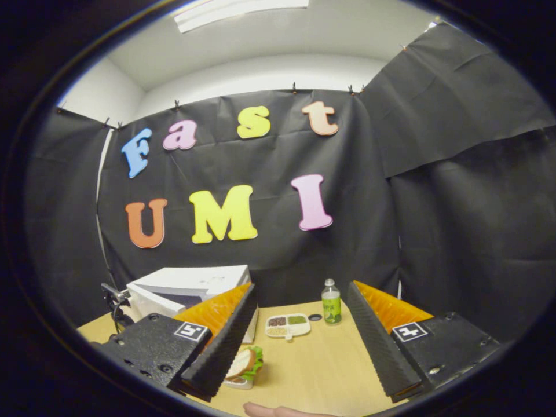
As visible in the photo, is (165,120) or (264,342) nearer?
(264,342)

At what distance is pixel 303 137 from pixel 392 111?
1.736 ft

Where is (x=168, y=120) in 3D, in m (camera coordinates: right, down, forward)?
(-0.746, -0.651, 0.936)

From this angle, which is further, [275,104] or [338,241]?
[275,104]

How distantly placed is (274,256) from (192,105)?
3.836 feet

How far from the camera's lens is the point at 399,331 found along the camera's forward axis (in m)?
0.055

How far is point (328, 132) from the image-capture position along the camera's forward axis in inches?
37.18

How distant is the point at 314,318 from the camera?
0.566 metres

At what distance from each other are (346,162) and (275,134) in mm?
424

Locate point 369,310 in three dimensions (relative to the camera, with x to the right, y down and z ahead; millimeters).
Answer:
(56, 74, 91)

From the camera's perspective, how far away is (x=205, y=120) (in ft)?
3.094

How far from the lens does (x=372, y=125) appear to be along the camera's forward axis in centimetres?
93.4

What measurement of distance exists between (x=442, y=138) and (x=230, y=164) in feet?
3.267

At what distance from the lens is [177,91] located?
1.395 m

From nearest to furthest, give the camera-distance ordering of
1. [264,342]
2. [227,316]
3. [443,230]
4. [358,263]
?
[227,316], [264,342], [443,230], [358,263]

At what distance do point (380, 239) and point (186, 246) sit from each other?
1.003 m

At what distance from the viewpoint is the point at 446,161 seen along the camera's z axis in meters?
0.457

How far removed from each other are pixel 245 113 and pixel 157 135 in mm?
595

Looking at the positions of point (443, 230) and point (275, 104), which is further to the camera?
point (275, 104)

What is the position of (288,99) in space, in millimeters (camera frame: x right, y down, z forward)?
(43, -780, 990)

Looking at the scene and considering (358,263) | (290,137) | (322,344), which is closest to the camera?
(322,344)

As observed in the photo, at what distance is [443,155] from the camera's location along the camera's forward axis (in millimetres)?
464

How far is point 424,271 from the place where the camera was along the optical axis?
610 mm
